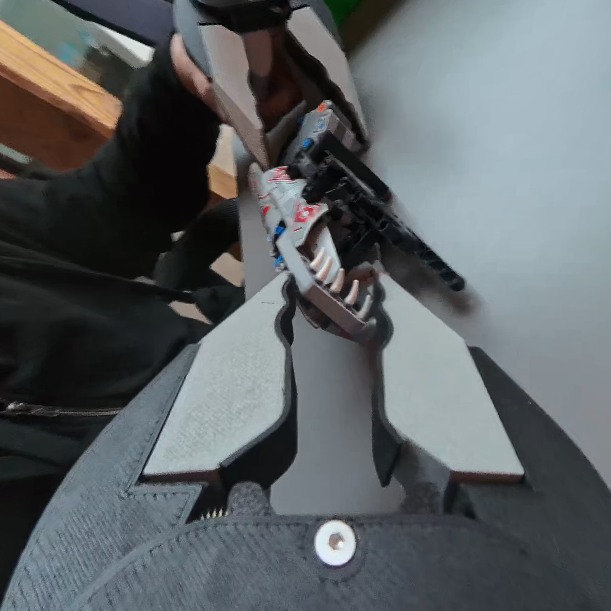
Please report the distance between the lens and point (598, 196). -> 0.125 m.
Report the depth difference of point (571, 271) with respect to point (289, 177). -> -0.067 m.
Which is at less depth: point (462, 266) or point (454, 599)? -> Point (454, 599).
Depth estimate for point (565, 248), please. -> 0.128 m.
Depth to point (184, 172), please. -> 0.403 m.
